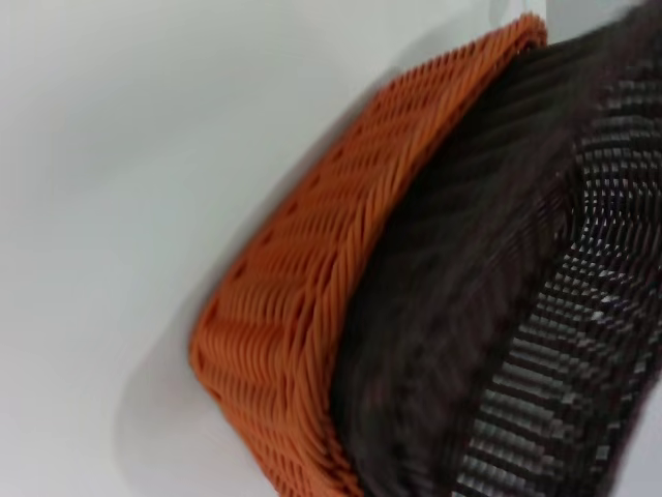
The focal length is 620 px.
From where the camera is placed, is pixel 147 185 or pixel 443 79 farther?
pixel 443 79

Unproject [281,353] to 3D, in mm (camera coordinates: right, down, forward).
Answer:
(-20, 38, 228)

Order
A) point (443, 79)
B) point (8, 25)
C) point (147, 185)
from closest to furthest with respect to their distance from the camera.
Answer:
point (8, 25) < point (147, 185) < point (443, 79)

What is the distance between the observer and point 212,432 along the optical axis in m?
0.31

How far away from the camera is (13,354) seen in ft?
0.72

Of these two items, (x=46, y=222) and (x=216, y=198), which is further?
(x=216, y=198)

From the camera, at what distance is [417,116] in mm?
307

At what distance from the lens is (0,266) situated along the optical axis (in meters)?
0.21

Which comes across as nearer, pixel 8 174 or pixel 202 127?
pixel 8 174

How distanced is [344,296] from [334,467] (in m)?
0.06

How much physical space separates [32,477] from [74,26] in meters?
0.16

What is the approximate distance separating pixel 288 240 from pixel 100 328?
8.6 cm

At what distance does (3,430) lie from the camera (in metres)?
0.22

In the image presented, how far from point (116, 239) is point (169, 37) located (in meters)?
0.08

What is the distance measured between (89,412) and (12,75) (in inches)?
5.11

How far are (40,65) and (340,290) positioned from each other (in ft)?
0.42

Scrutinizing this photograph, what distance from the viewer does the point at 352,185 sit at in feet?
0.94

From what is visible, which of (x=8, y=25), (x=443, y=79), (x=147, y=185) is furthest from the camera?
(x=443, y=79)

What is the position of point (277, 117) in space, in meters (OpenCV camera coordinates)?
(-0.031, -0.067, 0.317)

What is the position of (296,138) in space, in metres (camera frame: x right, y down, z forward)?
(-0.022, -0.059, 0.333)

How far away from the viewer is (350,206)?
0.861 feet

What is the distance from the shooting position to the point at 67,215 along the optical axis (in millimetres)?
230

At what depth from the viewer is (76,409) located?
0.25m
